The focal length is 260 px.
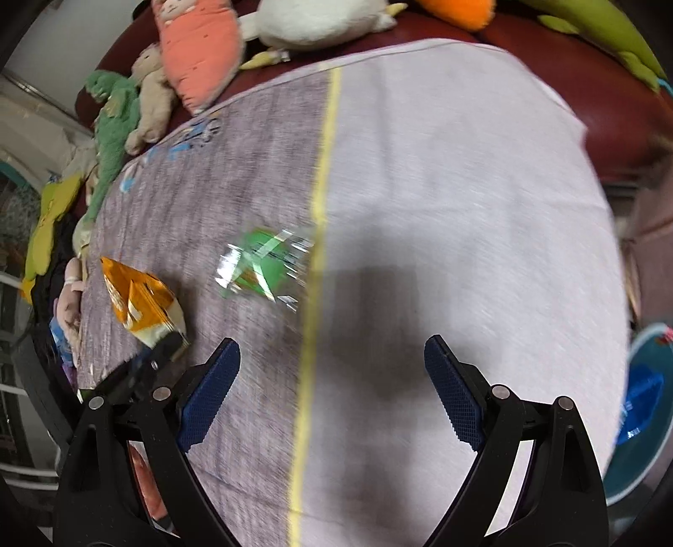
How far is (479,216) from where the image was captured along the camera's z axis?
0.16m

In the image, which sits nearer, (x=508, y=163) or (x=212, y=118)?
(x=508, y=163)

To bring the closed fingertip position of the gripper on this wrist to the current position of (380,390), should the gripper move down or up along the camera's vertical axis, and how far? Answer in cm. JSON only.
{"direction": "down", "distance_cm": 4.3}

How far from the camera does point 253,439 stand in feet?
0.59

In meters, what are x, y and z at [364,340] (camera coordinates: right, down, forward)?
(0.022, 0.047, 0.171)

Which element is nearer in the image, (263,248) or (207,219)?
(263,248)

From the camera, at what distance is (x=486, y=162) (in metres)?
0.17

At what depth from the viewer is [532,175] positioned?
0.488 ft

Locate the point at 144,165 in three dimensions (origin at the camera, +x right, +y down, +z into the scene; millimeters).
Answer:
(-388, -218, 396)

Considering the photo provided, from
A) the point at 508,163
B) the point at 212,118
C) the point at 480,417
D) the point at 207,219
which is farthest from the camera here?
the point at 212,118

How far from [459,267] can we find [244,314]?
6.89 inches

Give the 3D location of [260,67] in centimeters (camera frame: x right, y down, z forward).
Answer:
(-16.6, -46.7, 44.1)

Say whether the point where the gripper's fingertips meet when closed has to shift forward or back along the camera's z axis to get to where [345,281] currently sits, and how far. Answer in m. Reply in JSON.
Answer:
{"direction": "forward", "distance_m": 0.057}

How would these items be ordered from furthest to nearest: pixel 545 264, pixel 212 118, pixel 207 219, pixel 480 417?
pixel 212 118 > pixel 207 219 > pixel 545 264 > pixel 480 417

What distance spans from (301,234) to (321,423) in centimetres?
15.0

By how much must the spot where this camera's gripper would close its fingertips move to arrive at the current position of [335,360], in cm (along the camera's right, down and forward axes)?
(0.0, 2.7, 4.7)

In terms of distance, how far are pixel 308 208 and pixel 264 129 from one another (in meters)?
0.15

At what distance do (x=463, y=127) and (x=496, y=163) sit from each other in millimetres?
46

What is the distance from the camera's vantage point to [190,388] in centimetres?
7.3

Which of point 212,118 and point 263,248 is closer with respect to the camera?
point 263,248

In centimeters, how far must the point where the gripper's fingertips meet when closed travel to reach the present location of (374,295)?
5.7

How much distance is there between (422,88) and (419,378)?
265mm

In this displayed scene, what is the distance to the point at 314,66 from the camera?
0.28m

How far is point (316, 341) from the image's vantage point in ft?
0.61

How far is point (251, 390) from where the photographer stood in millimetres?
193

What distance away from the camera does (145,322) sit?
0.601 feet

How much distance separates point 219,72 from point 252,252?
2.035 ft
